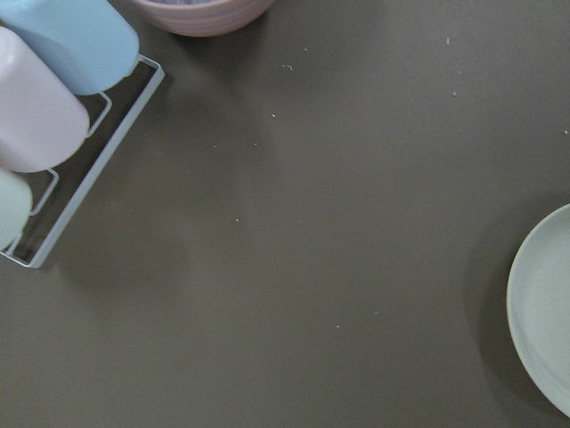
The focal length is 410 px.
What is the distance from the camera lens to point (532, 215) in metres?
0.39

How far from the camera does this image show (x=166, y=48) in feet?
1.39

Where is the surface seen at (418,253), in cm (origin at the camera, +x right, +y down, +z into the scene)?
(12.1, 3.4, 37.8)

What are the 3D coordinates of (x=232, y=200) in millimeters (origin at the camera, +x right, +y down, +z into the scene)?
(-49, -15, 390)

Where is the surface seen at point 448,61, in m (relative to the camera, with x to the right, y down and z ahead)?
(0.164, -0.155, 0.416)

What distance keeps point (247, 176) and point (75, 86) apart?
0.16m

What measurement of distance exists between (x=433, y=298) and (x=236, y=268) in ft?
0.58

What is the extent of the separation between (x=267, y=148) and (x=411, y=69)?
0.17 metres

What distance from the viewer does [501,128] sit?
15.77 inches

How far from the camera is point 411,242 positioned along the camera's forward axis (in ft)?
1.25

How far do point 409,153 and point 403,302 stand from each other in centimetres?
14.0

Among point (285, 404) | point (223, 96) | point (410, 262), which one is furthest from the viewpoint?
point (223, 96)

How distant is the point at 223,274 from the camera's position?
0.38 m

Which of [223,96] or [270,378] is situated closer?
[270,378]

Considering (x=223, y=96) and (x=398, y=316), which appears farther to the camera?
(x=223, y=96)

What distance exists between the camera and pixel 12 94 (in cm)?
26.1

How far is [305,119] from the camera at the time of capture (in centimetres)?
40.5

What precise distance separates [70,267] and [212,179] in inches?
5.97

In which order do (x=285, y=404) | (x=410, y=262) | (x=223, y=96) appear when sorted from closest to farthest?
(x=285, y=404), (x=410, y=262), (x=223, y=96)

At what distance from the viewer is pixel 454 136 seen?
399 millimetres

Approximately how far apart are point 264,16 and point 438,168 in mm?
235

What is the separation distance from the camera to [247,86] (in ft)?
1.36

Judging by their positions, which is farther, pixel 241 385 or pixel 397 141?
pixel 397 141
